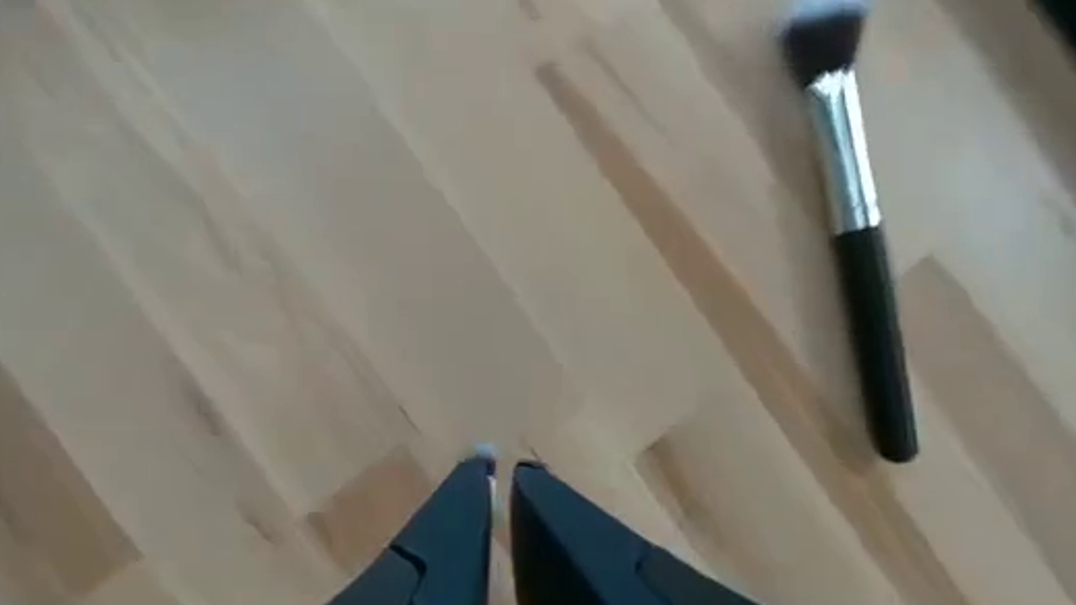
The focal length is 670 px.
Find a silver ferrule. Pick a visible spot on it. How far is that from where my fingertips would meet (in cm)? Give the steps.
Where the fingertips would meet: at (511, 486), depth ≈ 10.9 cm
Silver ferrule: at (833, 91), depth ≈ 19.0 cm
Forward = object depth - fingertip depth = 19.0 - 10.9 = 8.1 cm
Right of the fingertips ≈ 10.0 cm
Down from the fingertips ≈ -9.9 cm
Total distance = sqrt(forward^2 + right^2 + down^2) = sqrt(8.1^2 + 10.0^2 + (-9.9)^2) = 16.2 cm
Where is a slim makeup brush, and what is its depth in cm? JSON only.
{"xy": [874, 329], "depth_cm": 19.3}
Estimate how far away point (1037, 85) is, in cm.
20.2
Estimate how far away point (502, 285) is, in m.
0.20
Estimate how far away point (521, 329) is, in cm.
19.7
